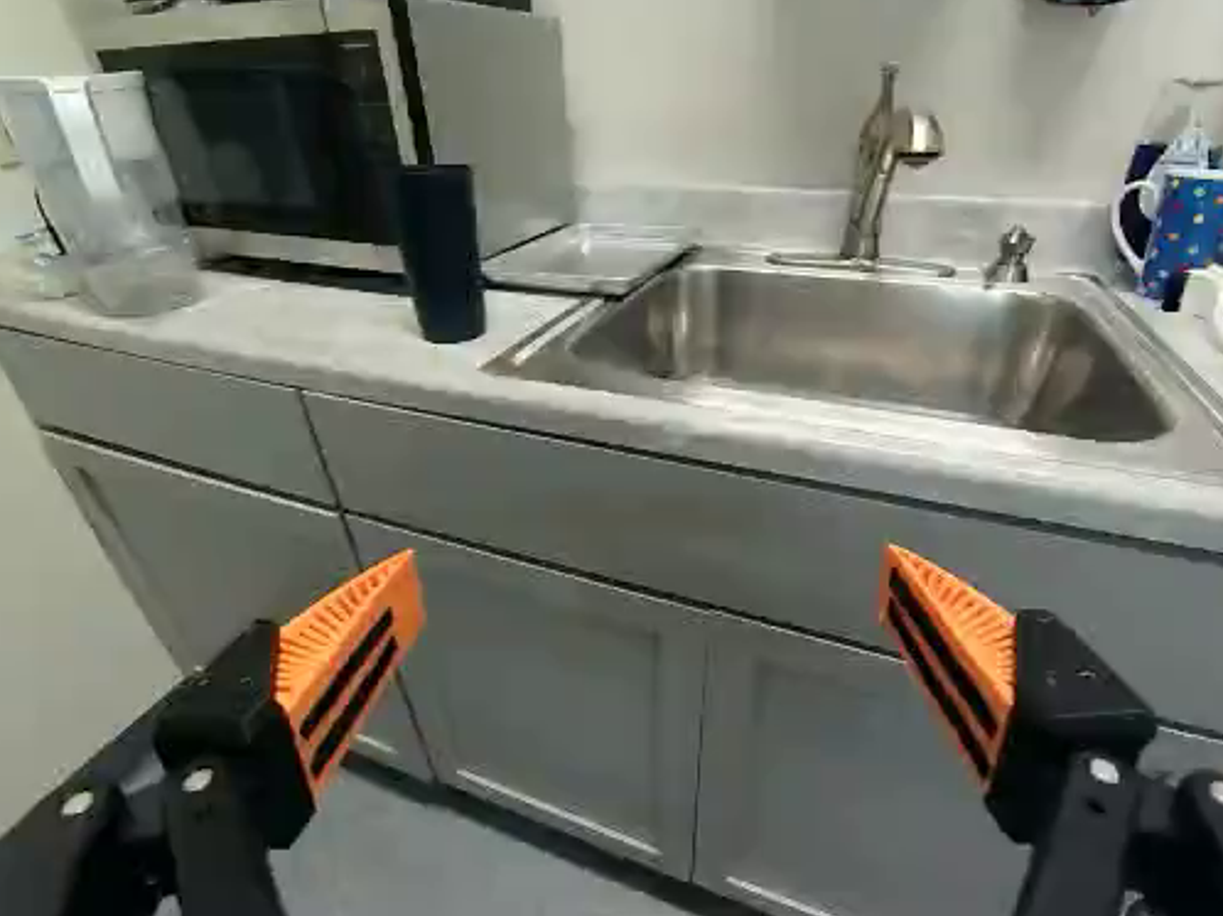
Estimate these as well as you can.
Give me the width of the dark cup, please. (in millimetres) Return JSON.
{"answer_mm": 70}
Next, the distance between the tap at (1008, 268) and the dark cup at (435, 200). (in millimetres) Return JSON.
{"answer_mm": 721}
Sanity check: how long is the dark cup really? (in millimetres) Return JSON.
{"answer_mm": 166}
